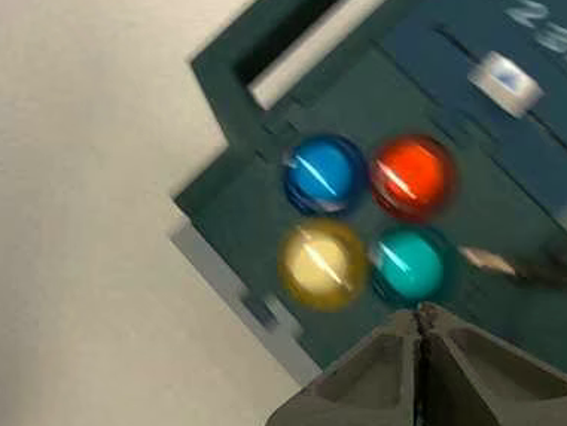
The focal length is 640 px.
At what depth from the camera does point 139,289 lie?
0.347 metres

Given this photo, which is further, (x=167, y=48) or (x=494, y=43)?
(x=167, y=48)

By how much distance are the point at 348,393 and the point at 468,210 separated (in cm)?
14.9

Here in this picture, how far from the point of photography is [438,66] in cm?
23.4

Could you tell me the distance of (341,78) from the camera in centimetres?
24.3

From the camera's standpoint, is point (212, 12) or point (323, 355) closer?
point (323, 355)

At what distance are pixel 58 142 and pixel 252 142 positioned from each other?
0.165 meters

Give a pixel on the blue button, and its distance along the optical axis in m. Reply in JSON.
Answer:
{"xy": [326, 173], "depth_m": 0.231}

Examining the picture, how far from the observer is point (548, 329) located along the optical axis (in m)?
0.212

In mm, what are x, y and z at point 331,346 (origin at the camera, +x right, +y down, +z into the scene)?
(18, 49, 231)

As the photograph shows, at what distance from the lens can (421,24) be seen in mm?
238

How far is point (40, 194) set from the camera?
1.211ft

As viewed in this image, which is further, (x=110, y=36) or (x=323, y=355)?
(x=110, y=36)

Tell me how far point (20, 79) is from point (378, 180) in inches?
9.64

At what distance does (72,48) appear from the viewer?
37.7 cm

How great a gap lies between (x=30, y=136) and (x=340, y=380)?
0.325 meters

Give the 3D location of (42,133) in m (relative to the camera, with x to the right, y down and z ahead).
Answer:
(-0.131, -0.044, 0.374)

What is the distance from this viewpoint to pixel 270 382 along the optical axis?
12.68 inches
